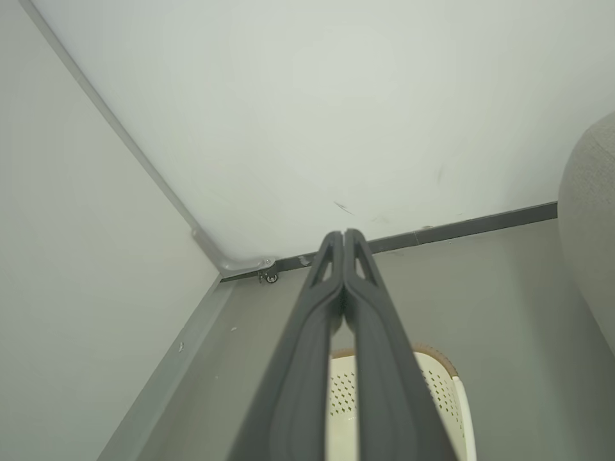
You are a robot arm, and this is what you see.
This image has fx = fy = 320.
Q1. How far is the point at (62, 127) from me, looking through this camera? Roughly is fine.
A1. 0.78 m.

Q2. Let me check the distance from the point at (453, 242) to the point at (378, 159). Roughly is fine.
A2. 0.30 m.

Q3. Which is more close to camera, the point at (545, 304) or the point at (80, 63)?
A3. The point at (545, 304).

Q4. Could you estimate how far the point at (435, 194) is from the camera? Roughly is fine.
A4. 0.78 m.

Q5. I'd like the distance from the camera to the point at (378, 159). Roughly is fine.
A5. 0.76 m.

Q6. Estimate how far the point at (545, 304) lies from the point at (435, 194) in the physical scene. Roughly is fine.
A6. 0.34 m.

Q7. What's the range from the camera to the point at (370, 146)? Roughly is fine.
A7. 0.75 m.

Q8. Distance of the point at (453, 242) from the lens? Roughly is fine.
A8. 0.81 m.

